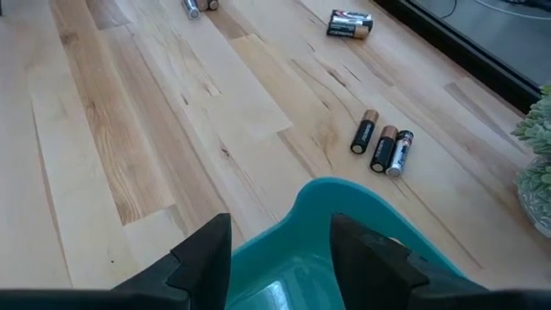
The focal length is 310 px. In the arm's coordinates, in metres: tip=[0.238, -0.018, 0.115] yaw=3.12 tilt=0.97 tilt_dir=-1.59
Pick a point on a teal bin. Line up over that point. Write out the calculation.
Teal bin: pixel (284, 294)
Spot straight below the gripper: (265, 305)
Gap right in the image ≈ 0.013 m
Gap up in the image ≈ 0.007 m
Image right, in the arm's axes = (cos(yaw), sin(yaw)) = (cos(3.12), sin(3.12)) = (-1.000, 0.022)
Image up, in the arm's axes = (-sin(yaw), cos(yaw)) = (-0.022, -1.000)
Move = gap right · image right + gap up · image up = 0.013 · (-1.000, 0.022) + 0.007 · (-0.022, -1.000) = (-0.013, -0.007) m
Goal = tip + move = (0.238, -0.018) + (-0.013, -0.007) = (0.225, -0.025) m
Length of the move = √((-0.013)² + (-0.007)²) = 0.015 m
Already lined up (within 0.02 m)? 0.015 < 0.02, so yes
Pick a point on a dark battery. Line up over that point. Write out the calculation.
Dark battery: pixel (383, 152)
Spot straight below the gripper: (265, 305)
Gap right in the image ≈ 0.105 m
Gap up in the image ≈ 0.124 m
Image right, in the arm's axes = (cos(yaw), sin(yaw)) = (cos(3.12), sin(3.12)) = (-1.000, 0.022)
Image up, in the arm's axes = (-sin(yaw), cos(yaw)) = (-0.022, -1.000)
Move = gap right · image right + gap up · image up = 0.105 · (-1.000, 0.022) + 0.124 · (-0.022, -1.000) = (-0.108, -0.122) m
Goal = tip + move = (0.238, -0.018) + (-0.108, -0.122) = (0.130, -0.140) m
Length of the move = √((-0.108)² + (-0.122)²) = 0.163 m
Already lined up (within 0.02 m)? 0.163 ≥ 0.02, so no
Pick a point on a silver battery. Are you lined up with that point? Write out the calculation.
Silver battery: pixel (194, 15)
Spot straight below the gripper: (265, 305)
Gap right in the image ≈ -0.083 m
Gap up in the image ≈ 0.337 m
Image right, in the arm's axes = (cos(yaw), sin(yaw)) = (cos(3.12), sin(3.12)) = (-1.000, 0.022)
Image up, in the arm's axes = (-sin(yaw), cos(yaw)) = (-0.022, -1.000)
Move = gap right · image right + gap up · image up = -0.083 · (-1.000, 0.022) + 0.337 · (-0.022, -1.000) = (0.076, -0.339) m
Goal = tip + move = (0.238, -0.018) + (0.076, -0.339) = (0.314, -0.357) m
Length of the move = √(0.076² + (-0.339)²) = 0.347 m
Lined up (within 0.02 m)? 0.347 ≥ 0.02, so no
